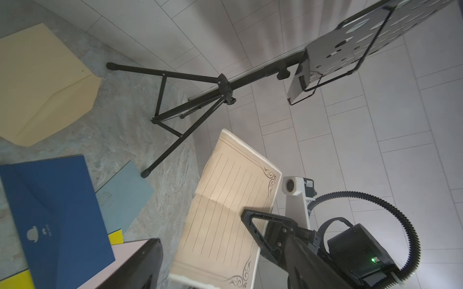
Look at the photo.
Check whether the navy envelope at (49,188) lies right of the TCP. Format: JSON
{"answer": false}
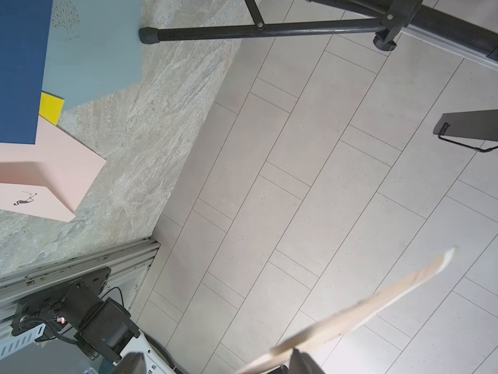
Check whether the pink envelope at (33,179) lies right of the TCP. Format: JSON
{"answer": false}
